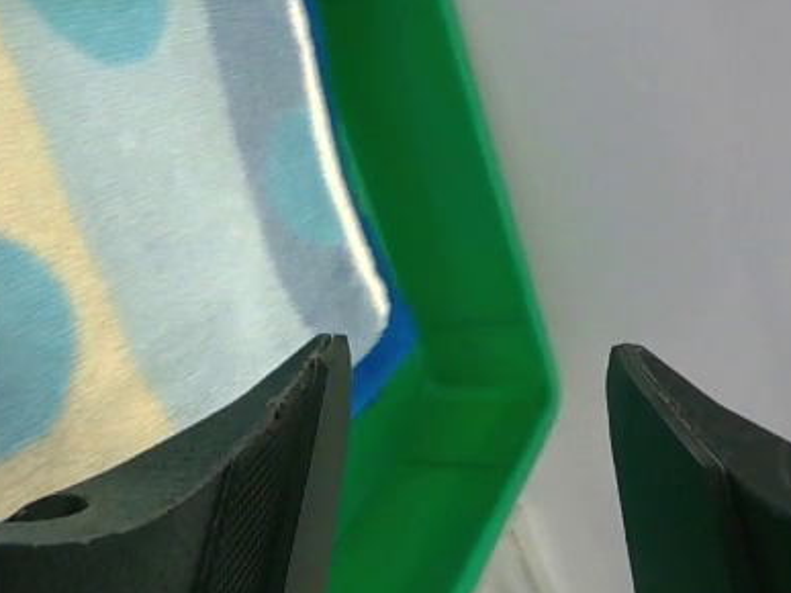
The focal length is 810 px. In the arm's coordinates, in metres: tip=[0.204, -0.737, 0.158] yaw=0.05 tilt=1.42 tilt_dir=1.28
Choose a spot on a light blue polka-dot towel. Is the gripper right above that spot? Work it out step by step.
Light blue polka-dot towel: at (101, 225)
Spot straight below the gripper: (143, 391)
Offset right in the picture ≈ -0.018 m
Offset up in the picture ≈ 0.034 m
Picture right, in the arm's axes = (cos(yaw), sin(yaw)) = (cos(0.05), sin(0.05)) = (0.999, 0.050)
Picture up, in the arm's axes = (-sin(yaw), cos(yaw)) = (-0.050, 0.999)
Move = offset right × picture right + offset up × picture up = -0.018 × (0.999, 0.050) + 0.034 × (-0.050, 0.999) = (-0.020, 0.033) m
Target = tip + move = (0.204, -0.737) + (-0.020, 0.033) = (0.184, -0.704) m
Distance to move = √((-0.020)² + 0.033²) = 0.039 m
Lined up (within 0.02 m)? 0.039 ≥ 0.02, so no
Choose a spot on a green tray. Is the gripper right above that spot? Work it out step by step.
Green tray: at (446, 444)
Spot straight below the gripper: (143, 391)
Offset right in the picture ≈ 0.176 m
Offset up in the picture ≈ 0.004 m
Picture right, in the arm's axes = (cos(yaw), sin(yaw)) = (cos(0.05), sin(0.05)) = (0.999, 0.050)
Picture up, in the arm's axes = (-sin(yaw), cos(yaw)) = (-0.050, 0.999)
Move = offset right × picture right + offset up × picture up = 0.176 × (0.999, 0.050) + 0.004 × (-0.050, 0.999) = (0.176, 0.013) m
Target = tip + move = (0.204, -0.737) + (0.176, 0.013) = (0.380, -0.724) m
Distance to move = √(0.176² + 0.013²) = 0.176 m
Lined up (within 0.02 m)? 0.176 ≥ 0.02, so no
